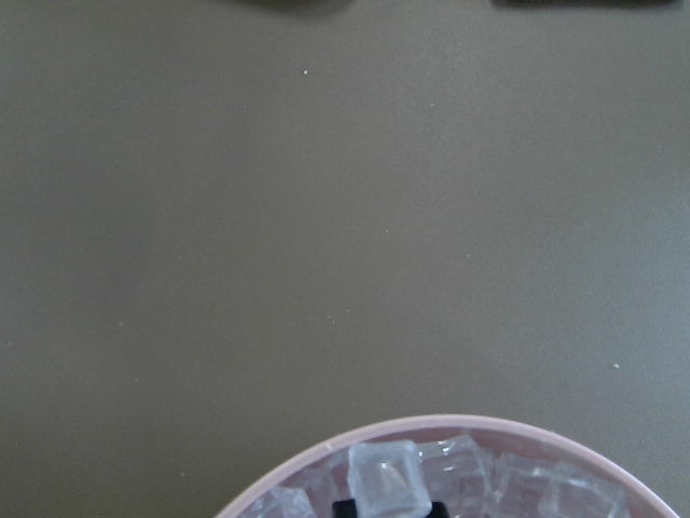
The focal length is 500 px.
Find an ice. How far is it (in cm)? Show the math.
Pixel: (384, 475)
Opposite edges: (349, 482), (423, 478)
Apparent size = sqrt((423 - 349)^2 + (482 - 478)^2) = 74 px
Actual size ≈ 2.4 cm
Distance = focal length * actual size / apparent size = 500 * 2.4 / 74 = 16.2 cm
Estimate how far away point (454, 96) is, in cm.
28.0
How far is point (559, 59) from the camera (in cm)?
29.1
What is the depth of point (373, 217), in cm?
26.3
